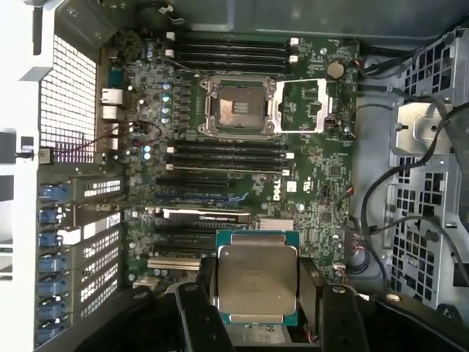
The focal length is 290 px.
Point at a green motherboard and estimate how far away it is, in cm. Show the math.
Position in the image: (242, 144)
Edge pixels: (122, 157), (351, 159)
Size in pixels = sqrt((351 - 122)^2 + (159 - 157)^2) = 229 px
Actual size ≈ 28.6 cm
Distance from the camera = focal length * actual size / size in pixels = 290 * 28.6 / 229 = 36.2 cm
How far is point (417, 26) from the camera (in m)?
0.322
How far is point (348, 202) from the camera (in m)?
0.365
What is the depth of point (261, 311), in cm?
15.6
